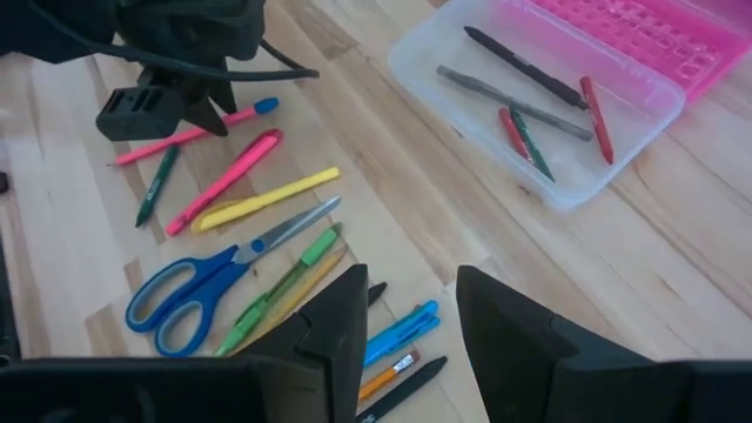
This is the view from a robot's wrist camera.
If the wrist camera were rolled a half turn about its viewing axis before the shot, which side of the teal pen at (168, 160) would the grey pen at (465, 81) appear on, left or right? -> Left.
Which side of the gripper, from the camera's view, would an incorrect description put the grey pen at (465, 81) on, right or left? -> Left.
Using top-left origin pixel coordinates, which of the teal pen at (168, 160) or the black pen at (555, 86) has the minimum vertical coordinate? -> The black pen.
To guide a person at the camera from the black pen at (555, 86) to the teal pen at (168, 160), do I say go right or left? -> Left.
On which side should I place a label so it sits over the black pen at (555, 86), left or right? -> Right.
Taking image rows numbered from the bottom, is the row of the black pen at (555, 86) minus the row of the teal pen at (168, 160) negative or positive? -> Positive.
